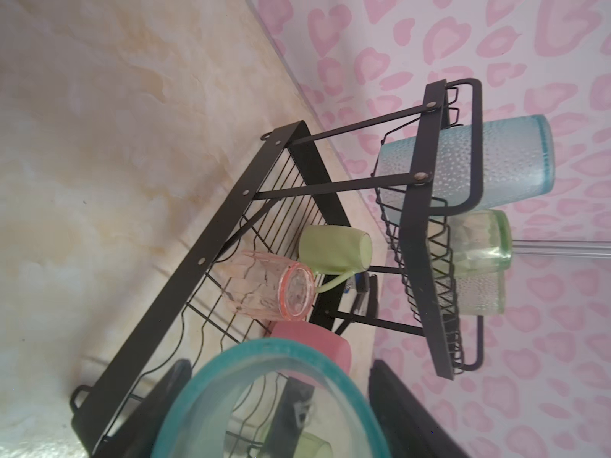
The distance between the lens and the surface at (460, 48) is 17 inches.
Looking at the surface at (8, 424) and the surface at (499, 312), the camera sits closer to the surface at (8, 424).
The distance between the camera and the surface at (27, 436) comes out to 7 inches.
The surface at (139, 239) lies at roughly 10 inches from the camera.
Along the camera's viewing axis, the surface at (145, 66) is 10 inches out.
The photo places the surface at (24, 187) at a depth of 7 inches.
Taking depth into account, the surface at (8, 424) and the surface at (460, 48) are 26 inches apart.
